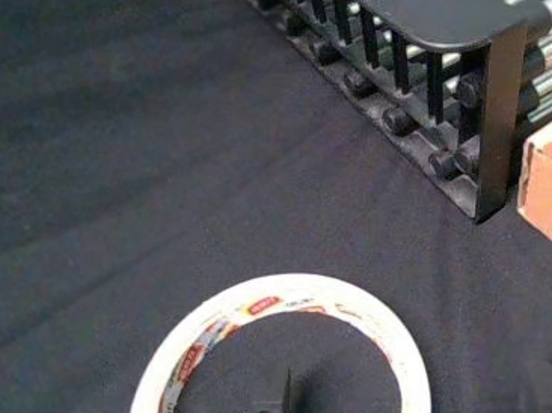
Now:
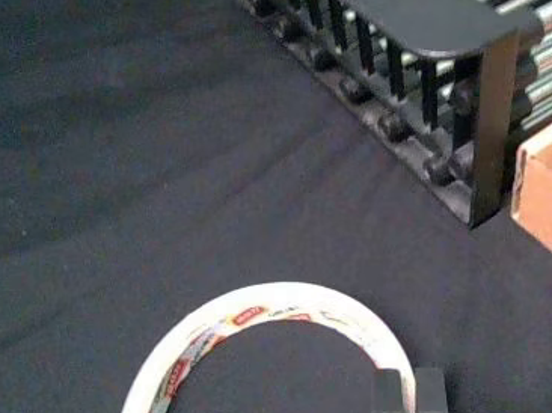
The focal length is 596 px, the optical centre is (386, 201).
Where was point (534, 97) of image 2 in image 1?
[542, 89]
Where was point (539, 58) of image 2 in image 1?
[547, 49]
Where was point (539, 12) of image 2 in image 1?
[546, 4]
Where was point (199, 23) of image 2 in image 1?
[202, 16]
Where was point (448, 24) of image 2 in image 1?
[456, 16]
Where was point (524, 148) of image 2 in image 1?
[531, 141]
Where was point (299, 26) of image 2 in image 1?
[302, 19]
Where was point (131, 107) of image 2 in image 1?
[134, 101]
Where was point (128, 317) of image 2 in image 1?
[132, 312]
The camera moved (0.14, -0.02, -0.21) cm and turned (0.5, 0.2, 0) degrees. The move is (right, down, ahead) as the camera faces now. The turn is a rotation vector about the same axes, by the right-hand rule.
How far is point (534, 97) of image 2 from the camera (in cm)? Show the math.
In image 1: (542, 89)
Lens distortion: small
With the camera's turn undone = (542, 89) rotated by (-0.5, -0.2, 0) degrees = (540, 94)
Disparity in x = 540 - 534 = 6 px, too small to triangulate
Depth ≈ 20.6 cm
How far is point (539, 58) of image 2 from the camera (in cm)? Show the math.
In image 1: (547, 49)
Lens distortion: small
With the camera's turn undone = (547, 49) rotated by (-0.5, -0.2, 0) degrees = (544, 55)
Disparity in x = 544 - 539 = 5 px, too small to triangulate
Depth ≈ 19.3 cm
